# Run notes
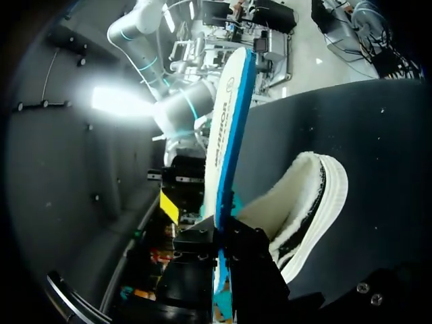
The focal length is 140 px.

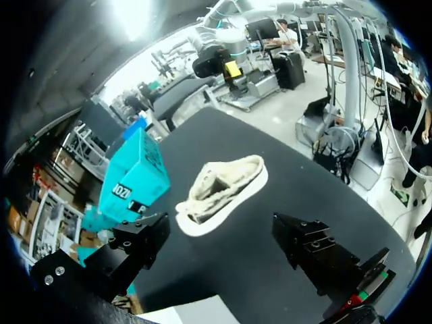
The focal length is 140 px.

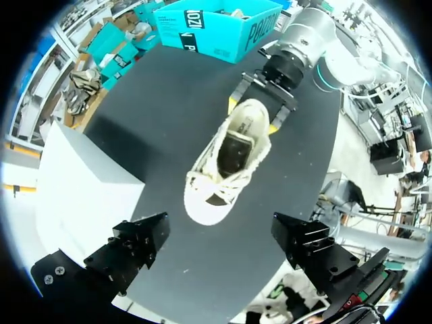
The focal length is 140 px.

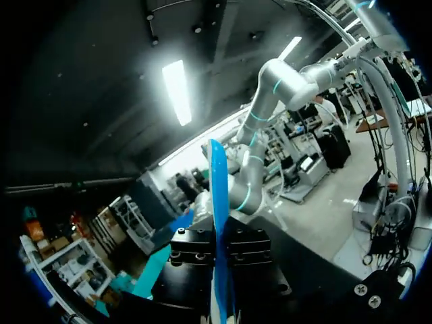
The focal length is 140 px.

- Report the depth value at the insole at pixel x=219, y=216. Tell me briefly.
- Estimated at 9.9 cm.
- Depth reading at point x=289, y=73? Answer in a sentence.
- That's 33.0 cm.
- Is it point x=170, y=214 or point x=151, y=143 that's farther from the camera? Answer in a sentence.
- Point x=151, y=143 is the farther one.
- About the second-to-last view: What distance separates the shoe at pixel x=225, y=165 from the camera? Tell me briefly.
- Roughly 23.3 cm.
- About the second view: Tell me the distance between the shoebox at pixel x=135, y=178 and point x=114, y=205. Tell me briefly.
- 15.0 cm
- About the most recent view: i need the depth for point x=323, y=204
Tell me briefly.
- 127.6 cm.
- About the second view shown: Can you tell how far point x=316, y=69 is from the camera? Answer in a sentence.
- The depth is 189.6 cm.
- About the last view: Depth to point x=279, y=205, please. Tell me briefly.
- 197.3 cm from the camera.
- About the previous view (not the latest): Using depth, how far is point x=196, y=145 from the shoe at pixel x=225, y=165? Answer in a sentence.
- The distance is about 9.8 cm.
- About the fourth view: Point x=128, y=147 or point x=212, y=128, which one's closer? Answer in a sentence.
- I'd say point x=128, y=147.
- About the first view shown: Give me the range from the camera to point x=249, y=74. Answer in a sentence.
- The depth is 6.6 cm.
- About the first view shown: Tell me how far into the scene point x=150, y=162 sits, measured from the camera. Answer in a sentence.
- It's about 467.4 cm away.
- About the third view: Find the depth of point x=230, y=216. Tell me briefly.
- Roughly 28.1 cm from the viewpoint.
